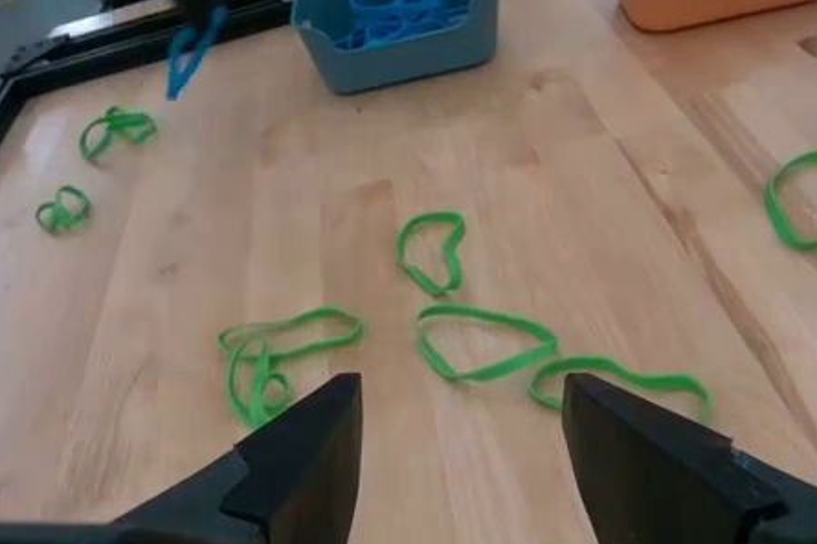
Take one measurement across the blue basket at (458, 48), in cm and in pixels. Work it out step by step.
Actual span ≈ 14.2 cm
Edges: (300, 31), (496, 31)
Apparent span = 496 - 300 = 196 px
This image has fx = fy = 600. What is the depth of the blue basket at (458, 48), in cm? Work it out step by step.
Distance from the camera = focal length × actual span / apparent span = 600 × 14.2 / 196 = 43.5 cm
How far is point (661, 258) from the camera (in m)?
0.296
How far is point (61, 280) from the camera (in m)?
0.388
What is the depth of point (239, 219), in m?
0.390
